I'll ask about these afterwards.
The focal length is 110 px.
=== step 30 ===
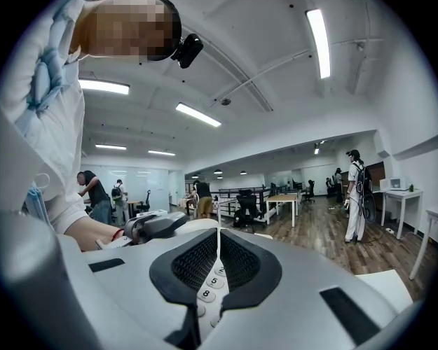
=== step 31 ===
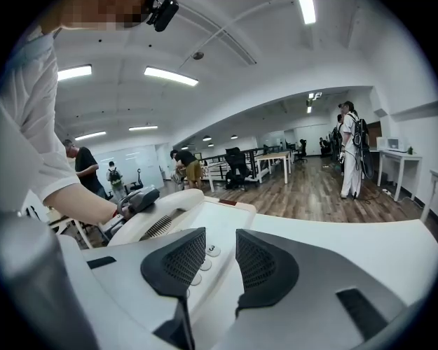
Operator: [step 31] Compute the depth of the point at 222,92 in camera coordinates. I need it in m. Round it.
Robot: 2.8 meters.
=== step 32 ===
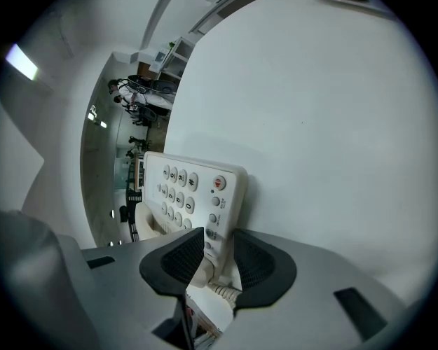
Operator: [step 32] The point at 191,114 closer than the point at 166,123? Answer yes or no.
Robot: Yes.
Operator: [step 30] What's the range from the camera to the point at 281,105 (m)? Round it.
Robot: 2.5 meters.
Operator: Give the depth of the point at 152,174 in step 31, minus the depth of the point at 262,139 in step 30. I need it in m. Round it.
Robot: 1.7 meters.
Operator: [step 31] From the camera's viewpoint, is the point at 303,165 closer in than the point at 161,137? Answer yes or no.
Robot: Yes.
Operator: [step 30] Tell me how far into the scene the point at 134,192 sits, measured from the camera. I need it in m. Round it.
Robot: 4.0 meters.
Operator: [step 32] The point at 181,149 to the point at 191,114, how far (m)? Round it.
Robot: 0.1 meters.
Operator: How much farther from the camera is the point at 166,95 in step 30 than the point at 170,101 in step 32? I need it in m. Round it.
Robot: 0.6 meters.
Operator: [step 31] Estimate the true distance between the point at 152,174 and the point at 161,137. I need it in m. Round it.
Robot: 1.9 meters.
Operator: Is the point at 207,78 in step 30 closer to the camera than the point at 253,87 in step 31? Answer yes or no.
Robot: Yes.
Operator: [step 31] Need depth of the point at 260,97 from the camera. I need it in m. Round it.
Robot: 2.2 meters.
